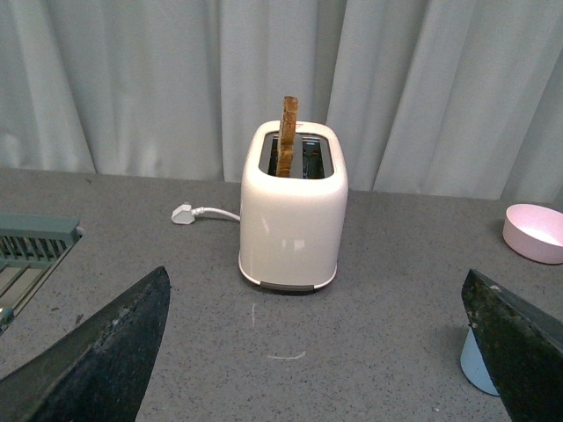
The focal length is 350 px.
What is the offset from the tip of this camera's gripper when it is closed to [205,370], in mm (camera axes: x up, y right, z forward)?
(-147, -91, 272)

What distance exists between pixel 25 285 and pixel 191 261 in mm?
267

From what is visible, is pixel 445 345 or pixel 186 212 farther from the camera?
pixel 186 212

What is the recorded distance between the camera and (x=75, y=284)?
46.8 cm

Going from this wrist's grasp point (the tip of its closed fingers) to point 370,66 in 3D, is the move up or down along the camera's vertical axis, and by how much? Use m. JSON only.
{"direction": "up", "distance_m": 0.268}

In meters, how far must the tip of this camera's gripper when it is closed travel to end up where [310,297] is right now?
0.380

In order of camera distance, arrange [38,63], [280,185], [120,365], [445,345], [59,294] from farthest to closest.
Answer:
[38,63] > [59,294] > [445,345] > [280,185] > [120,365]

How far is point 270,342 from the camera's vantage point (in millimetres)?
408

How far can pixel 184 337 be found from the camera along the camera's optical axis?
0.407 m

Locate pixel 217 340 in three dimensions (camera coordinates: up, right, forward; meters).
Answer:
(-0.144, -0.073, 0.406)

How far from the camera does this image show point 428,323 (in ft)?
1.452

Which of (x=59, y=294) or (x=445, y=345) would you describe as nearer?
(x=445, y=345)

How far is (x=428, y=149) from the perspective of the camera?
25.68 inches

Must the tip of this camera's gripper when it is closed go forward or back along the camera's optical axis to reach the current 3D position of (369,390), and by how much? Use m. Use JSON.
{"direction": "forward", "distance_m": 0.263}

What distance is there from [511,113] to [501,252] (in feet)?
0.814

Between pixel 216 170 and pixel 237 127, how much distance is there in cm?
10.9

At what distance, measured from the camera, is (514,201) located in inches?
28.38

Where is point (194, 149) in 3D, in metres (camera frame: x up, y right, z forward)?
(0.132, -0.171, 0.698)

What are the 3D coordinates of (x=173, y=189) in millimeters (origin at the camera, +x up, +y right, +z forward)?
(53, -210, 689)

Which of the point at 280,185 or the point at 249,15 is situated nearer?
the point at 280,185

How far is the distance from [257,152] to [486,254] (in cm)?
41.2

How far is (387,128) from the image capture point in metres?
0.648

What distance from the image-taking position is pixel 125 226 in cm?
58.3

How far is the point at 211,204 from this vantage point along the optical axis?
648mm

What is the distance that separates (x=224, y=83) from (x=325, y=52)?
0.182m

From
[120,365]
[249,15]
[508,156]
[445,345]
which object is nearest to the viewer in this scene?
[120,365]

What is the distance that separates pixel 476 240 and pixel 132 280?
0.555 metres
